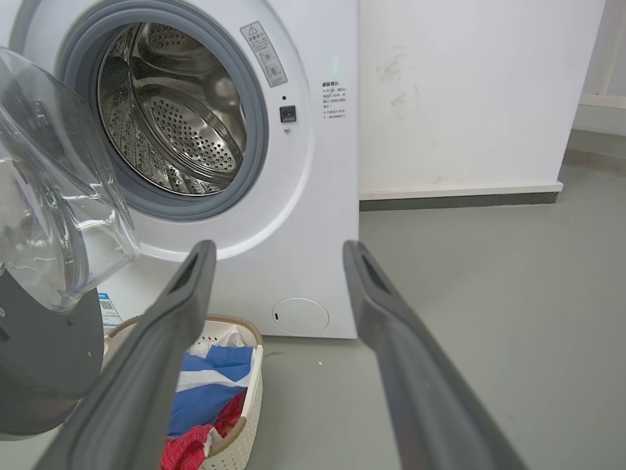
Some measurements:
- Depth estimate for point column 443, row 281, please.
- 857 mm
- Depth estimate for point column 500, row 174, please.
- 1095 mm
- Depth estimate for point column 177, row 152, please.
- 876 mm
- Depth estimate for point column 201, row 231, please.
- 569 mm
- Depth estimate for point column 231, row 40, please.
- 409 mm
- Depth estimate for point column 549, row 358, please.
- 657 mm
